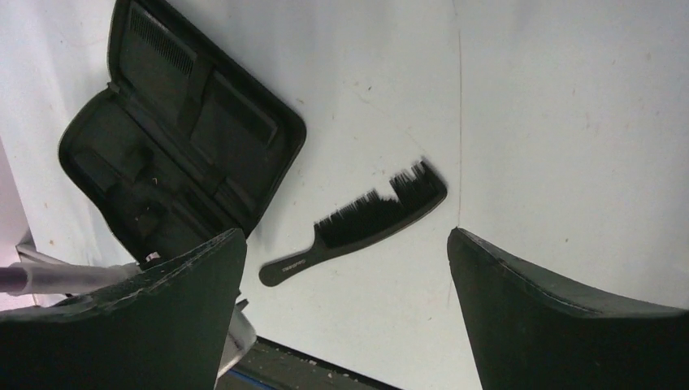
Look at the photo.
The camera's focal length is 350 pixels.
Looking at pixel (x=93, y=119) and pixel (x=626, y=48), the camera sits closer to pixel (x=626, y=48).
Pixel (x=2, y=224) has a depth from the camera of 591 mm.
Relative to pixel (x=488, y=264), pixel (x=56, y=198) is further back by 392 mm.
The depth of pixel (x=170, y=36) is 295 mm.
